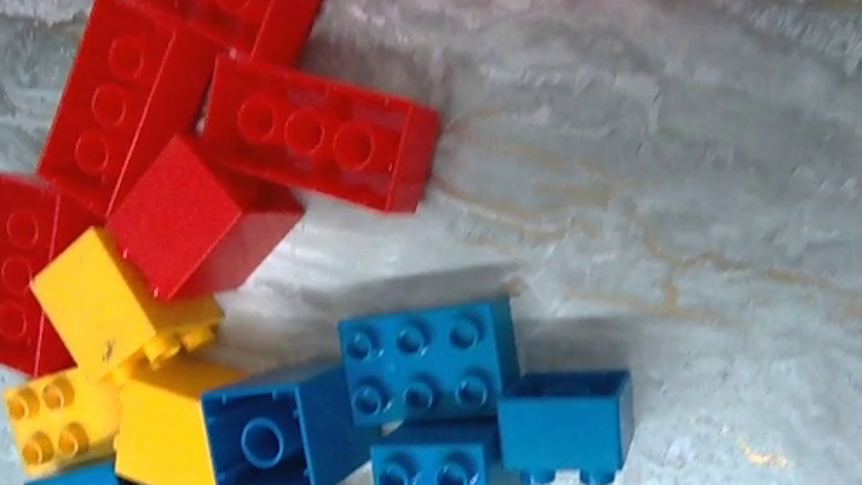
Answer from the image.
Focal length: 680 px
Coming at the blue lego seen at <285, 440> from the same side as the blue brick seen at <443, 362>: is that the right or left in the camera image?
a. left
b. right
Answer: b
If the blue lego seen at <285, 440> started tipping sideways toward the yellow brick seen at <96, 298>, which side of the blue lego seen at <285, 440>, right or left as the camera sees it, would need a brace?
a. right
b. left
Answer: b
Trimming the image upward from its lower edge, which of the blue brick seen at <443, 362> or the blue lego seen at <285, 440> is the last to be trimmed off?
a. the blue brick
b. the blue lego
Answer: a
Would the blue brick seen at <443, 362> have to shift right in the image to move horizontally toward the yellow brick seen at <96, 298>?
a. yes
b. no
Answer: b
